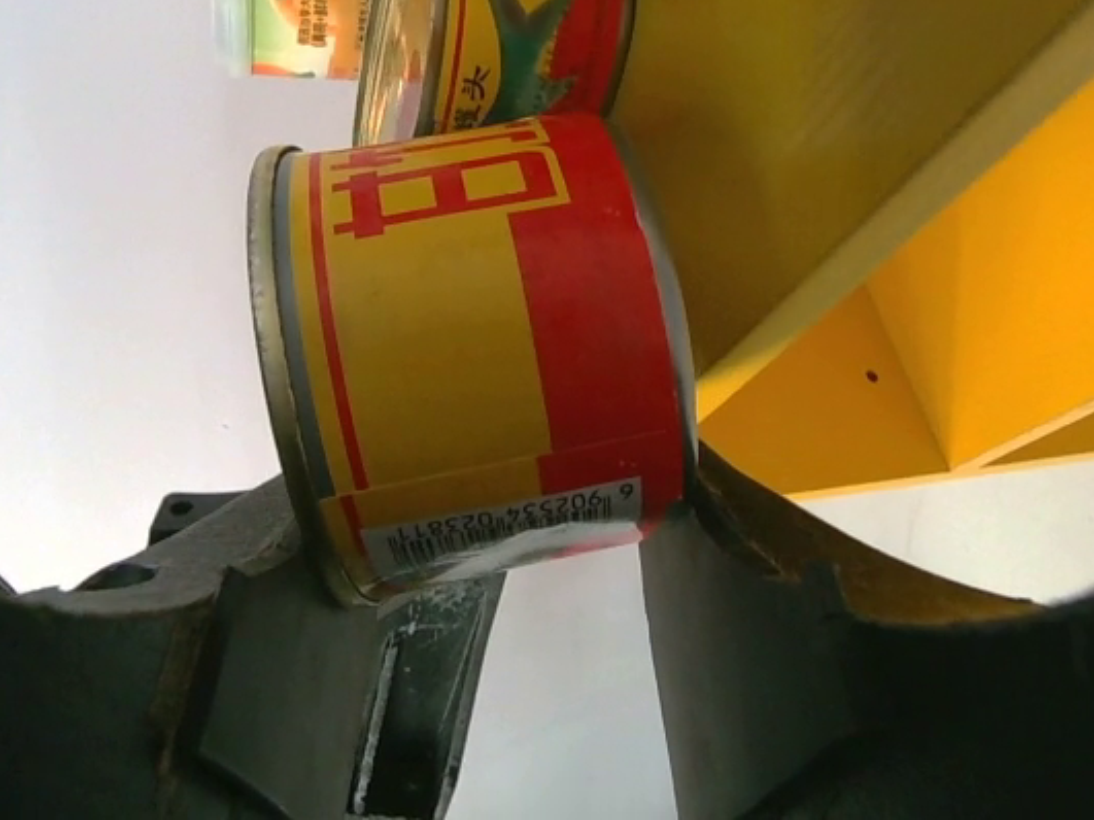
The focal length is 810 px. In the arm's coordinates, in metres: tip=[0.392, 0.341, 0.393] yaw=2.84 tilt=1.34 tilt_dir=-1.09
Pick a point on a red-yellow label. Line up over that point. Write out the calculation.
Red-yellow label: pixel (538, 21)
Where the gripper would land: (709, 399)
Error right in the image ≈ -0.025 m
Error up in the image ≈ 0.077 m
Image right, in the arm's axes = (cos(yaw), sin(yaw)) = (cos(2.84), sin(2.84)) = (-0.955, 0.297)
Image up, in the arm's axes = (-sin(yaw), cos(yaw)) = (-0.297, -0.955)
Move = error right × image right + error up × image up = -0.025 × (-0.955, 0.297) + 0.077 × (-0.297, -0.955) = (0.001, -0.081) m
Target = tip + move = (0.392, 0.341) + (0.001, -0.081) = (0.393, 0.260) m
Distance to move = √(0.001² + (-0.081)²) = 0.081 m
Lined up before the move (within 0.02 m)? 0.081 ≥ 0.02, so no
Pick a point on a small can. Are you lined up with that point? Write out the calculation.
Small can: pixel (472, 347)
Where the gripper would land: (709, 399)
Error right in the image ≈ 0.053 m (measured in the arm's xy plane; from this camera angle, the point appears left of the landing spot)
Error up in the image ≈ 0.022 m
Image right, in the arm's axes = (cos(yaw), sin(yaw)) = (cos(2.84), sin(2.84)) = (-0.955, 0.297)
Image up, in the arm's axes = (-sin(yaw), cos(yaw)) = (-0.297, -0.955)
Move = error right × image right + error up × image up = 0.053 × (-0.955, 0.297) + 0.022 × (-0.297, -0.955) = (-0.057, -0.005) m
Target = tip + move = (0.392, 0.341) + (-0.057, -0.005) = (0.335, 0.336) m
Distance to move = √((-0.057)² + (-0.005)²) = 0.057 m
Lined up (within 0.02 m)? 0.057 ≥ 0.02, so no
